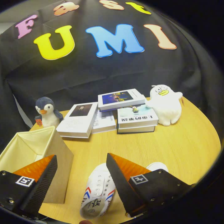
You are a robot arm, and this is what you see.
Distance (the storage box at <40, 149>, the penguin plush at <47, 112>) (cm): 22.2
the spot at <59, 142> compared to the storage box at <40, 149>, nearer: spot at <59, 142>
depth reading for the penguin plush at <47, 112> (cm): 43.7
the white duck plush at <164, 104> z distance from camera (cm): 41.0
